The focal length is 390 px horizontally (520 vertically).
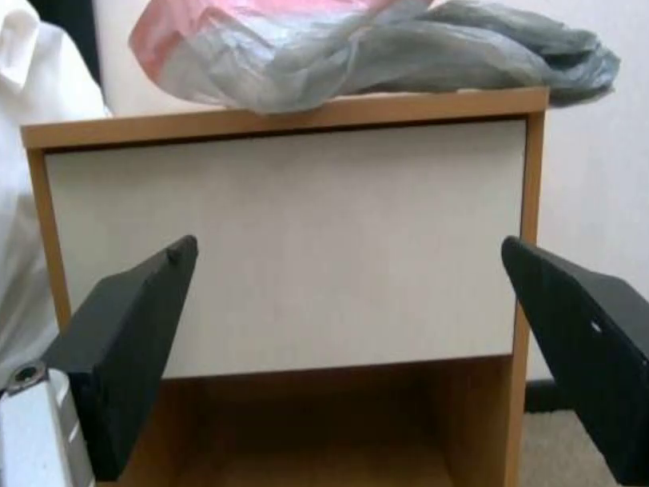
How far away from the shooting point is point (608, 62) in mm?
301

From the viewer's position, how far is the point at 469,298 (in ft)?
1.030

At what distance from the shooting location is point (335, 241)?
0.981ft

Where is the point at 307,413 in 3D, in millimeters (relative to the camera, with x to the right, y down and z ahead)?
(-29, 209, 643)

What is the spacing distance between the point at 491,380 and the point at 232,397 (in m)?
0.452

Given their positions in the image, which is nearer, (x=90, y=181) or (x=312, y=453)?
(x=90, y=181)

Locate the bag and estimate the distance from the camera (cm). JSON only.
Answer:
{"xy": [313, 41], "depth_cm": 23.1}

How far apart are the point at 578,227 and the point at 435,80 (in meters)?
0.469

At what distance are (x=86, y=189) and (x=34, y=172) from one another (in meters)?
0.039

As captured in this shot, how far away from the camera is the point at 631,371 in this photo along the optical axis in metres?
0.083

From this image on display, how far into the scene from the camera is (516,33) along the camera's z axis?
29.0 centimetres

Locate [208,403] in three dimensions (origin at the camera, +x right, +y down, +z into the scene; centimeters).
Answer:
(-20.1, 20.7, 66.8)

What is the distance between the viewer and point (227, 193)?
29.0cm

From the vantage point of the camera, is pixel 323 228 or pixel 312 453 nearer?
pixel 323 228

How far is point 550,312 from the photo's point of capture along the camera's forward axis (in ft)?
0.358

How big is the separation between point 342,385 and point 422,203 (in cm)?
43.5

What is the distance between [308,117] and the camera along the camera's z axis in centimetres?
27.2

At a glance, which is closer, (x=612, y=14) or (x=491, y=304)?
(x=491, y=304)
